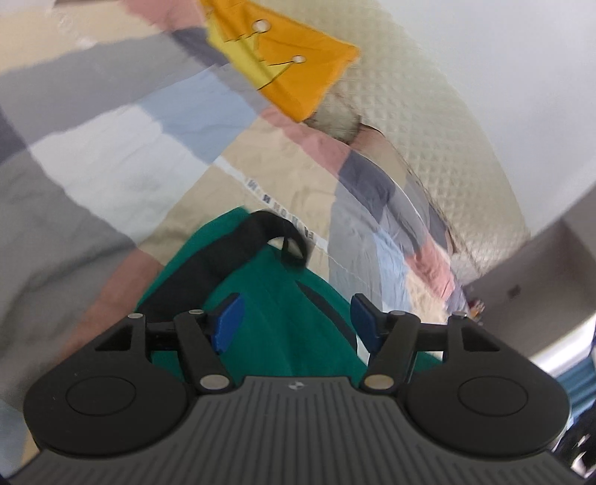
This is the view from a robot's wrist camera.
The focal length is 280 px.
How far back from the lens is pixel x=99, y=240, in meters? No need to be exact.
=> about 0.20 meters
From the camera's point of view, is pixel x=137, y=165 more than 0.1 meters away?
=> yes
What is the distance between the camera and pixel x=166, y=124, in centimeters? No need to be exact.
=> about 36 centimeters
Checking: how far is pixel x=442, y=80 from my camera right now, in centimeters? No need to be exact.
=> about 85 centimeters
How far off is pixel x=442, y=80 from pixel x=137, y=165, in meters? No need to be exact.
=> about 1.06 meters
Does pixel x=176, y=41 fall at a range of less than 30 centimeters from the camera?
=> no
